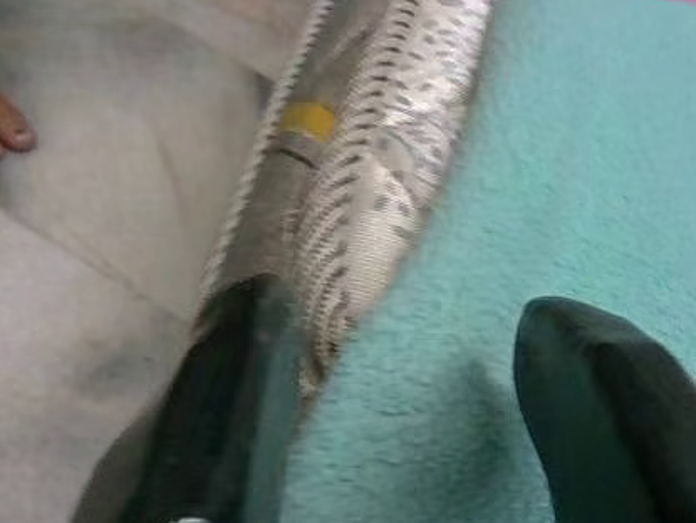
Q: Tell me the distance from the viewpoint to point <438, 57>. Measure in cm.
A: Looks like 18.2 centimetres.
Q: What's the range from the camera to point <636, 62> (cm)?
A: The camera is 19.2 centimetres from point <636, 62>.
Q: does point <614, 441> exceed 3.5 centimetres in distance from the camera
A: yes
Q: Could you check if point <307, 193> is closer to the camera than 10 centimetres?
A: no
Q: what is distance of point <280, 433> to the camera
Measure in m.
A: 0.080 metres.
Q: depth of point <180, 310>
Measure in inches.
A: Roughly 24.4 inches.
